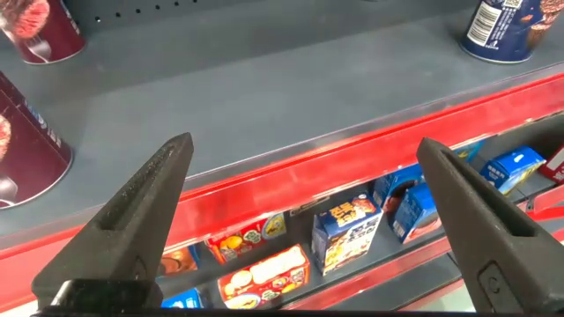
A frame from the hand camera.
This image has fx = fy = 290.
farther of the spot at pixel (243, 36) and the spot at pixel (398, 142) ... the spot at pixel (243, 36)
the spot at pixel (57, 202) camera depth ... 19.7 cm
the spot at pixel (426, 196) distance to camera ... 53.4 cm
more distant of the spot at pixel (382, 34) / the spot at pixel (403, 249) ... the spot at pixel (403, 249)
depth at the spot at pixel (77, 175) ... 21.3 cm
